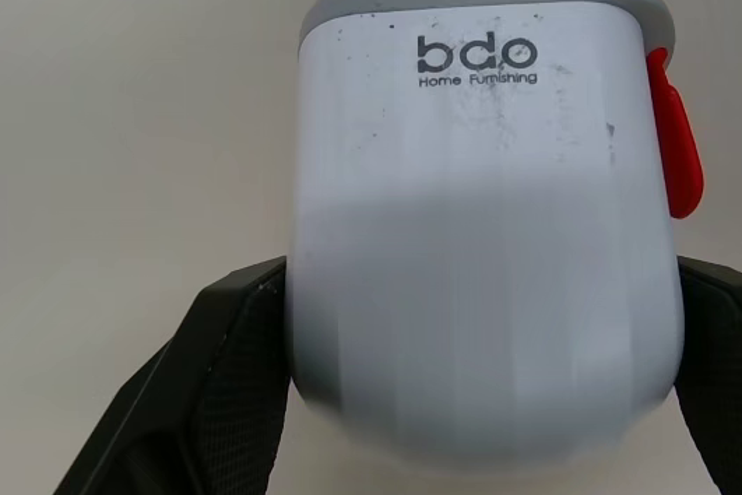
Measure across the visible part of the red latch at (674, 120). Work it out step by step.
Physical span ~ 3.1 cm
Edge pixels: (663, 50), (690, 214)
Span in the image = sqrt((690 - 663)**2 + (214 - 50)**2) = 166 px
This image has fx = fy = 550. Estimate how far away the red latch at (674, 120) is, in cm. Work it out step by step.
Distance = focal length * physical span / span in the image = 550 * 3.1 / 166 = 10.3 cm
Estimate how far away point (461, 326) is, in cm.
7.4
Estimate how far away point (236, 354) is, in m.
0.07
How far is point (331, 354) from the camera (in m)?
0.08
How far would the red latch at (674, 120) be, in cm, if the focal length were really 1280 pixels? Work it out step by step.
Distance = focal length * physical span / span in the image = 1280 * 3.1 / 166 = 23.9 cm
